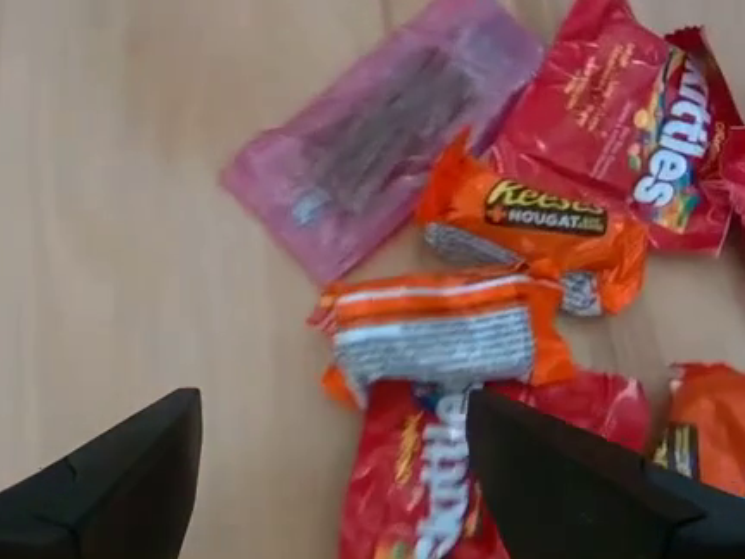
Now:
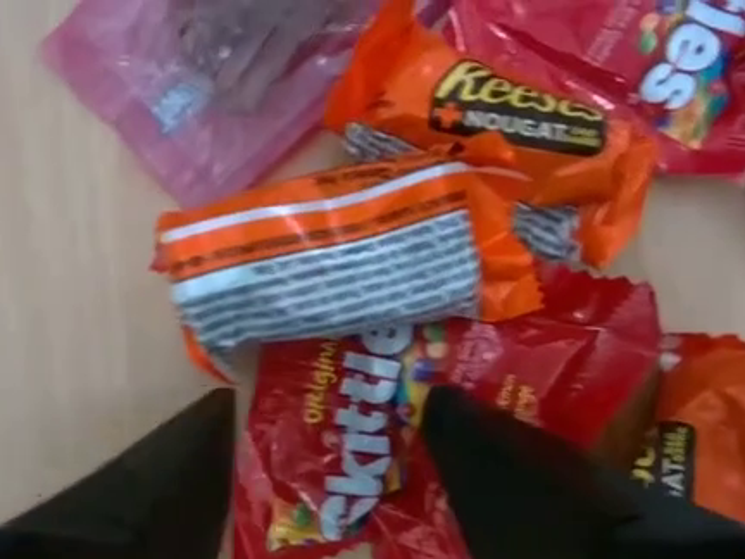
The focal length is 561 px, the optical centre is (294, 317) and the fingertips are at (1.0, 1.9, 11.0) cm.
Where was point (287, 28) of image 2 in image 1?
[384, 158]
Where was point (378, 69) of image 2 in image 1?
[446, 187]
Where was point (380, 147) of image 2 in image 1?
[450, 238]
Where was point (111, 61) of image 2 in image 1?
[265, 180]
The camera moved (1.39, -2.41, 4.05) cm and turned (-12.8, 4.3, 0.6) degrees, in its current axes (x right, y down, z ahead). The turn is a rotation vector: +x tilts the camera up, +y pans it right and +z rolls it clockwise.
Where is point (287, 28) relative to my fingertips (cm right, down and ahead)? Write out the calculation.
Match in image 1: (384, 158)
Lens distortion: small
With the camera's turn undone = (384, 158) rotated by (12.8, -4.3, -0.6) degrees = (345, 12)
Disparity in x = 345 - 287 = 58 px
Pixels from centre = 345 - 294 = 51 px
Depth = (focal length × move right - pixels from centre × move ahead) / disparity = (561 × 1.39 - 51 × 4.05) / 58 = (779.79 - 206.55) / 58 = 573.24 / 58 = 9.9 cm
Right of the camera = (x - centre x) × depth / focal length = (287 - 294) × 9.9 / 561 = -0.1 cm
Down from the camera = (y - centre y) × depth / focal length = (28 - 317) × 9.9 / 561 = -5.1 cm
Offset = (right, down, depth) - fingertips = (-0.1, -5.1, 9.9) - (1.0, 1.9, 11.0) = (-1.1, -7.0, -1.1) cm
Between the fingers? no
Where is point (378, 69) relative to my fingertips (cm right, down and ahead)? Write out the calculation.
Match in image 1: (446, 187)
Lens distortion: small
With the camera's turn undone = (446, 187) rotated by (12.8, -4.3, -0.6) degrees = (410, 47)
Disparity in x = 410 - 378 = 32 px
Pixels from centre = 410 - 294 = 116 px
Depth = (focal length × move right - pixels from centre × move ahead) / disparity = (561 × 1.39 - 116 × 4.05) / 32 = (779.79 - 469.8) / 32 = 309.99 / 32 = 9.7 cm
Right of the camera = (x - centre x) × depth / focal length = (378 - 294) × 9.7 / 561 = 1.5 cm
Down from the camera = (y - centre y) × depth / focal length = (69 - 317) × 9.7 / 561 = -4.3 cm
Offset = (right, down, depth) - fingertips = (1.5, -4.3, 9.7) - (1.0, 1.9, 11.0) = (0.5, -6.2, -1.3) cm
Between the fingers? no
